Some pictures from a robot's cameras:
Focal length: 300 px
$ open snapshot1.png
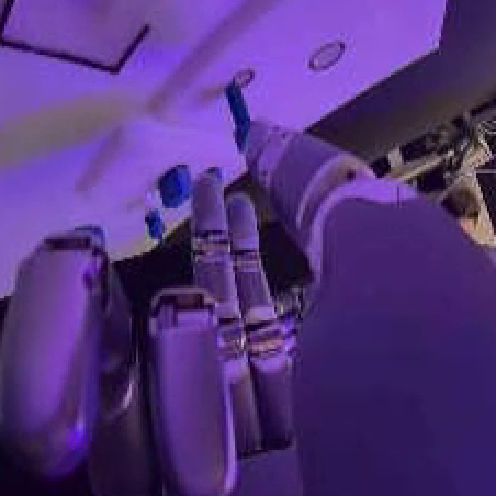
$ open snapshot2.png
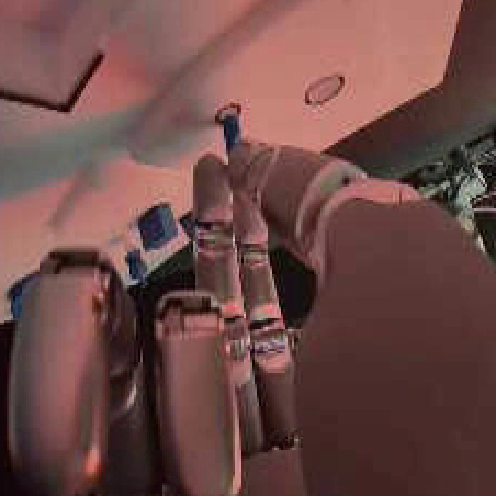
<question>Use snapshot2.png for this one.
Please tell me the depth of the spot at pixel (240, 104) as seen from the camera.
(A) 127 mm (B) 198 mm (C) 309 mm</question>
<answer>A</answer>
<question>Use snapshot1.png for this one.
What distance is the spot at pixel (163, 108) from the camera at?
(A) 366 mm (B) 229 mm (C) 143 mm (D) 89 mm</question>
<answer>C</answer>
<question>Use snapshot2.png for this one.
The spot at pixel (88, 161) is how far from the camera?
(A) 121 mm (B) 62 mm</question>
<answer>A</answer>
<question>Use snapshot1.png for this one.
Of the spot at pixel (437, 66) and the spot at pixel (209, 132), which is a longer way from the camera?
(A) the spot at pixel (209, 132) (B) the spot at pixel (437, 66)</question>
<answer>B</answer>
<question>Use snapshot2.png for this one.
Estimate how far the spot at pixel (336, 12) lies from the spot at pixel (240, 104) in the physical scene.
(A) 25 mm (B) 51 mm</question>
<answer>B</answer>
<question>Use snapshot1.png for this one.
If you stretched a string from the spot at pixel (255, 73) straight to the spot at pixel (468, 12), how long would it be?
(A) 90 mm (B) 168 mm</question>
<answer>B</answer>
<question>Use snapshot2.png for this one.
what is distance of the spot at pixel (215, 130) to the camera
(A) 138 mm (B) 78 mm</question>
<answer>A</answer>
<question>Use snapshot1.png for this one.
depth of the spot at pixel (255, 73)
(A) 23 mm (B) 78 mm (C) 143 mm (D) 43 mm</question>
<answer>C</answer>
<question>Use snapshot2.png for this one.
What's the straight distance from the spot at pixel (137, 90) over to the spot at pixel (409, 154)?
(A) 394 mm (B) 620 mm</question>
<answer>A</answer>
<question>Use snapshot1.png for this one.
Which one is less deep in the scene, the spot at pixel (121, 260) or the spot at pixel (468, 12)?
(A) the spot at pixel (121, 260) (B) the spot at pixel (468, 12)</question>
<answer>B</answer>
